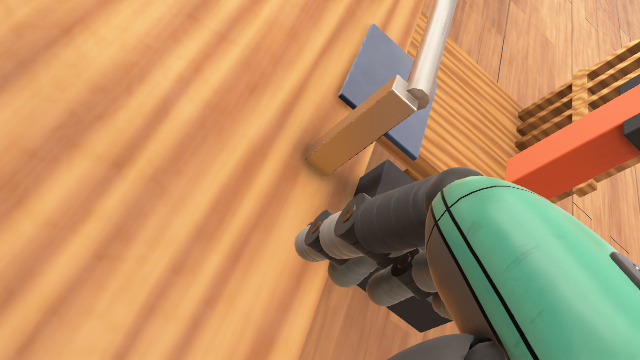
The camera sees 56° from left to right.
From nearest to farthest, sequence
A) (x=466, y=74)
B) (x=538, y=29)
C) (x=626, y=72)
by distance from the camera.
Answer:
1. (x=626, y=72)
2. (x=466, y=74)
3. (x=538, y=29)

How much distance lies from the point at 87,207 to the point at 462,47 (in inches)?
93.53

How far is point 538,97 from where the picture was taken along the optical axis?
112.24 inches

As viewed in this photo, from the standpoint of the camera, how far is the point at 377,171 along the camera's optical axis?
0.603 meters

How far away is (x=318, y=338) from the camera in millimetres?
1443

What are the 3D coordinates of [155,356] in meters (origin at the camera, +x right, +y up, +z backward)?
(-0.114, -0.122, -0.417)

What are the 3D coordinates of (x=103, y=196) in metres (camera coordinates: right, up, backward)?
(-0.161, -0.012, -0.447)

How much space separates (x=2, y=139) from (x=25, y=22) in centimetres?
10.9

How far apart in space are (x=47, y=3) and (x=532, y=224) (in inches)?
19.22

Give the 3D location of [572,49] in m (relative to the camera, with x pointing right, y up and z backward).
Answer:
(1.439, 0.744, -3.435)

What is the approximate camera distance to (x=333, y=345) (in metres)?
1.461

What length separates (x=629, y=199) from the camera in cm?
296.9

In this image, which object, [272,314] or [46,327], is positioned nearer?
[46,327]

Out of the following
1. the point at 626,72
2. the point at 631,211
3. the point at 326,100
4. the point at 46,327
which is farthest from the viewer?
the point at 631,211

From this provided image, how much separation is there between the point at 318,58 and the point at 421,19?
0.879 metres

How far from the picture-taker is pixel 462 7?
278.3 cm

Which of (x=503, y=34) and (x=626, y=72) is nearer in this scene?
(x=626, y=72)

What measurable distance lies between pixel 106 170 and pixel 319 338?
1072mm

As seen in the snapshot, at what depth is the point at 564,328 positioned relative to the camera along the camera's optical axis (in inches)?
3.44

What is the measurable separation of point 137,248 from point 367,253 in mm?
303

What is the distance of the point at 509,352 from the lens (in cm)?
9.1

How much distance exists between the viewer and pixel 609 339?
0.273 feet

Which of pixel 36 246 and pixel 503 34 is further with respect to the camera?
pixel 503 34
